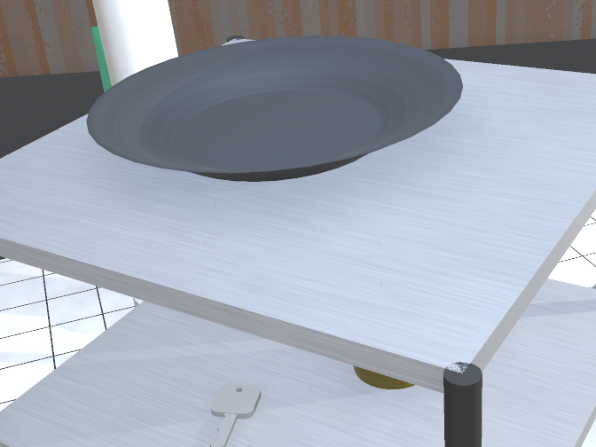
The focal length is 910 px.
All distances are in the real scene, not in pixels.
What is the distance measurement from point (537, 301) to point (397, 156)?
0.19 metres

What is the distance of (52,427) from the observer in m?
0.51

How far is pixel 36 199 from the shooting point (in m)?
0.45

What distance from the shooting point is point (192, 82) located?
0.54m

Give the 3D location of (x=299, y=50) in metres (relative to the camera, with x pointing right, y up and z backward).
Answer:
(0.001, 0.106, -0.557)

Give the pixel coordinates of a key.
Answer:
(233, 408)

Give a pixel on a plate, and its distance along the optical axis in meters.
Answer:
[274, 106], 0.516 meters

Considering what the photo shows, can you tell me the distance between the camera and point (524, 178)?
418mm

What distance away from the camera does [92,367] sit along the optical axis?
56.2cm

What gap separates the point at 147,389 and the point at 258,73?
0.20 metres

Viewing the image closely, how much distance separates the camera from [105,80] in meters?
2.77

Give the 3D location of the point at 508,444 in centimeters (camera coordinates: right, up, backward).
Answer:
(10.9, -11.4, -47.2)

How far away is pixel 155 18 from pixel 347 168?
1.168 feet

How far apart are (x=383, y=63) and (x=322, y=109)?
0.169 feet

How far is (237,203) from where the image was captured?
0.42 meters

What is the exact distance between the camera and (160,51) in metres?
0.75
